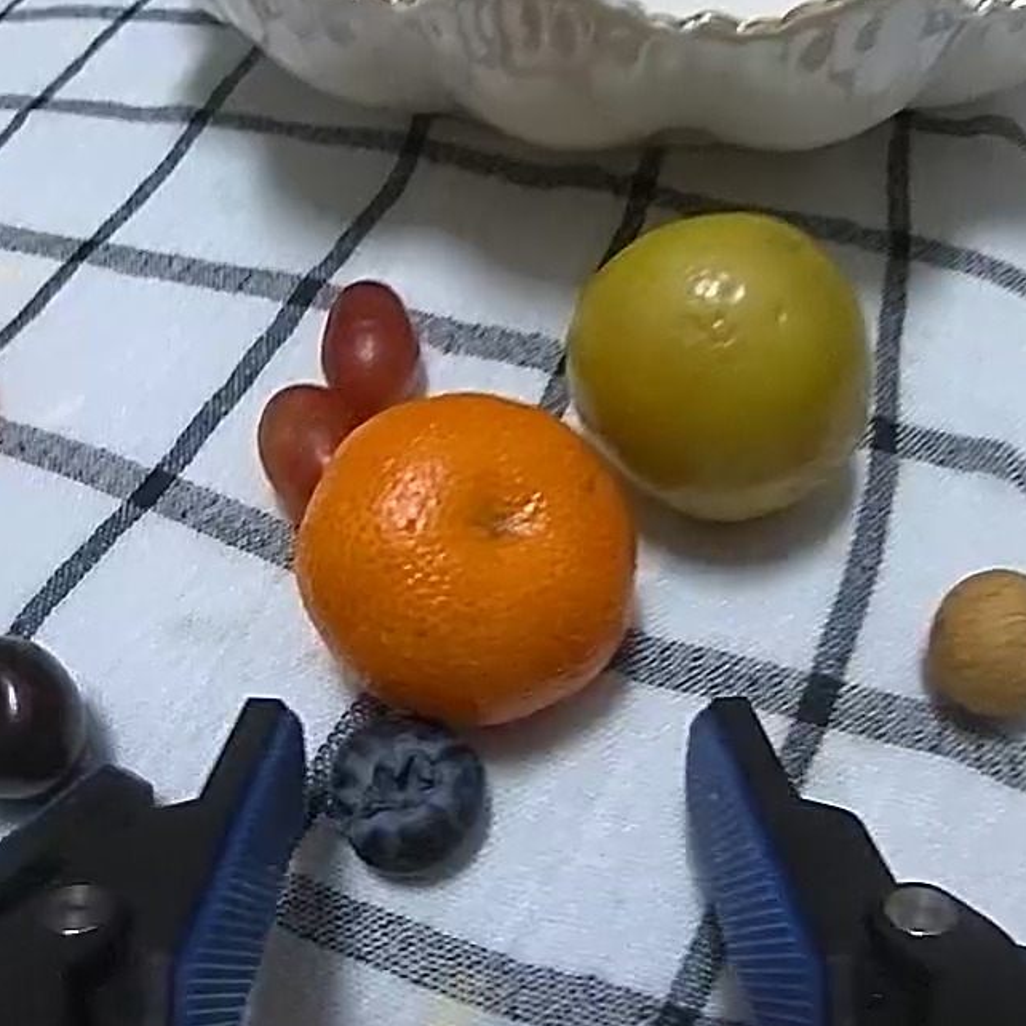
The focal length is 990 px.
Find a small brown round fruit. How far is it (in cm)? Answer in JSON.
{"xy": [1001, 656], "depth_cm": 12.2}
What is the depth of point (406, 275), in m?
0.200
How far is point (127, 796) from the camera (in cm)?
12.2
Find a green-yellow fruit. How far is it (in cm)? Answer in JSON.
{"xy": [716, 345], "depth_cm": 13.2}
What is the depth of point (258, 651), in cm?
15.0
